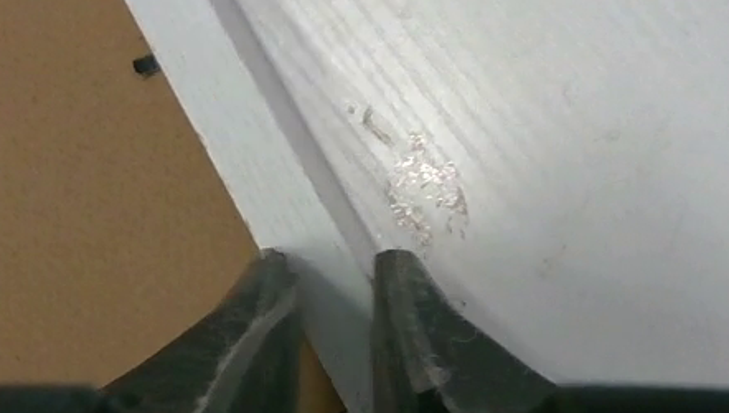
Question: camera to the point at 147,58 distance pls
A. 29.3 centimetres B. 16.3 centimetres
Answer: B

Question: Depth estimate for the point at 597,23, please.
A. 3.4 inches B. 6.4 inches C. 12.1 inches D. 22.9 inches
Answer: B

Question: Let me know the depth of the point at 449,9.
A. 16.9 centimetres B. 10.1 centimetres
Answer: A

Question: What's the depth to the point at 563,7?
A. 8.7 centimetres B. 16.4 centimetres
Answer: B

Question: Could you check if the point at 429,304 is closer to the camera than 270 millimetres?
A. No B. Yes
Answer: B

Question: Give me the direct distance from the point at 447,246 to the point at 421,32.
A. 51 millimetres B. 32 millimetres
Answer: A

